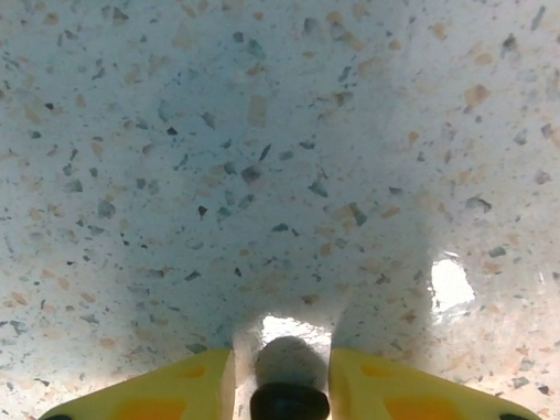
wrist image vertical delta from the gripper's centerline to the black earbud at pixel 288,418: 0.002 m down.
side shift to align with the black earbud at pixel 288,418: 0.001 m right.
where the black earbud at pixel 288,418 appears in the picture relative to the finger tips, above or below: Below.
